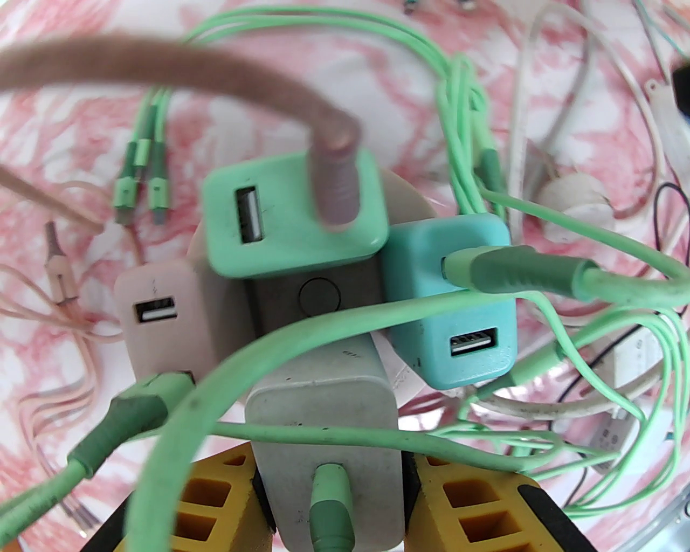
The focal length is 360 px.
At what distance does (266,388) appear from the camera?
0.066 m

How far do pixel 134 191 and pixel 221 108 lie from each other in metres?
0.054

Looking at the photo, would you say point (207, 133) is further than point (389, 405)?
Yes

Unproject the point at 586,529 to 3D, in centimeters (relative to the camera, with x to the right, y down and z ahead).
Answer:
(19.4, 19.3, 16.7)

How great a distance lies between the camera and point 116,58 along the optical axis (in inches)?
5.54

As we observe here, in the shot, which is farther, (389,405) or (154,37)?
(154,37)

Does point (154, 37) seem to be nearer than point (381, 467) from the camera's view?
No

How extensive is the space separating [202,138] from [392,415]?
5.46 inches

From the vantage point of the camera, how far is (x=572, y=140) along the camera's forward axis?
0.475ft

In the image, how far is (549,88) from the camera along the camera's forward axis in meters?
0.142

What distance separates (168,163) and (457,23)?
0.157 m

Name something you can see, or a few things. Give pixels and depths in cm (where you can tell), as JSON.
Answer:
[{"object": "green cable", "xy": [331, 501]}, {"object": "round grey socket", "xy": [318, 295], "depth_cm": 11.0}]

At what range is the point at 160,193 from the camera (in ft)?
0.473

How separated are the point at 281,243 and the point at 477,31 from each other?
15.8 centimetres

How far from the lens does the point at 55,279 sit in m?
0.134

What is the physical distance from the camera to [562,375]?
0.155 metres

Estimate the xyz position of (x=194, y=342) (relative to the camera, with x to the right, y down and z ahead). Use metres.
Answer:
(-0.032, 0.015, 0.077)

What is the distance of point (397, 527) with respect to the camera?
6.7 centimetres
